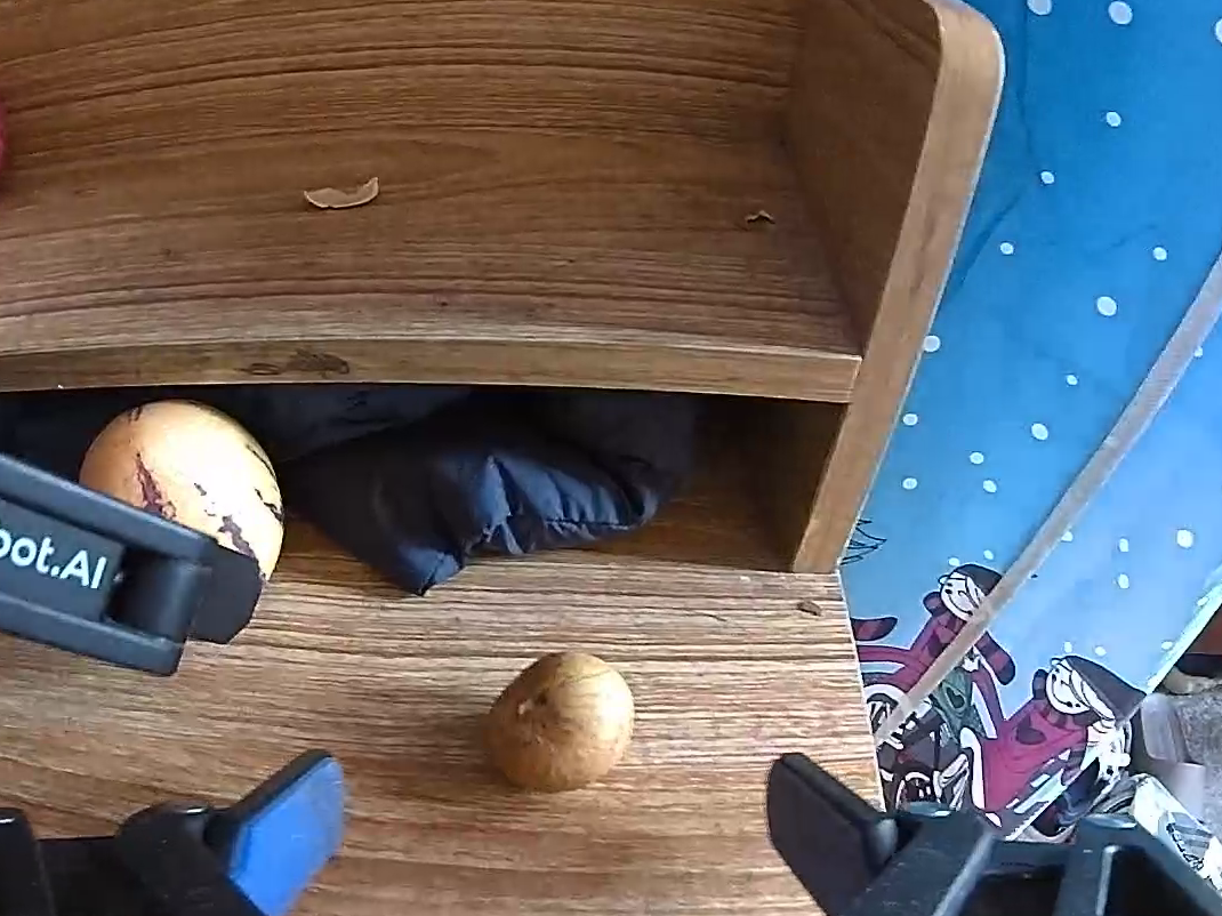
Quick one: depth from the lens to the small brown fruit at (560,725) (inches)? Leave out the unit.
6.2
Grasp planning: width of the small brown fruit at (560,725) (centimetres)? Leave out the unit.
2.9
